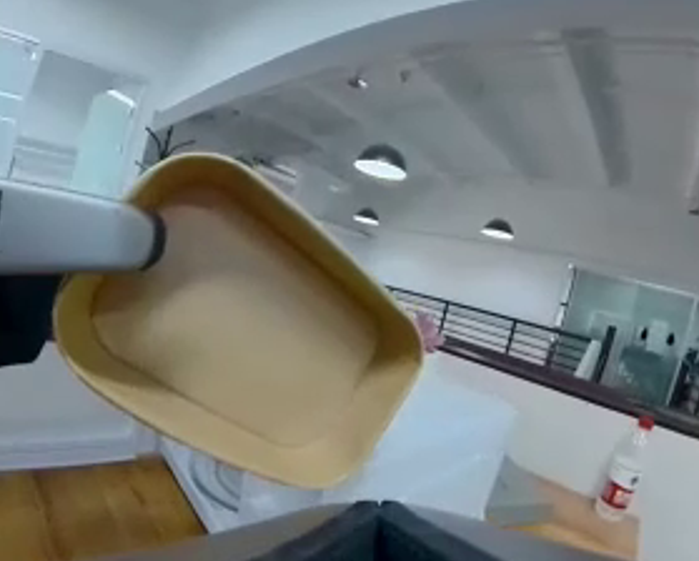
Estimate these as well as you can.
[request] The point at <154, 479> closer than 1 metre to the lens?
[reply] yes
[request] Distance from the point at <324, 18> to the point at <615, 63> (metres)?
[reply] roughly 2.897 metres
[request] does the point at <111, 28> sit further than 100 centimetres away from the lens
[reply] yes
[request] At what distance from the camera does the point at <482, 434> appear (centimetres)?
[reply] roughly 33.1 centimetres
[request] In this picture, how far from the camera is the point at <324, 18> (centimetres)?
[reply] roughly 167.3 centimetres
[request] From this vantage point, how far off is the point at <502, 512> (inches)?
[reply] roughly 20.5 inches
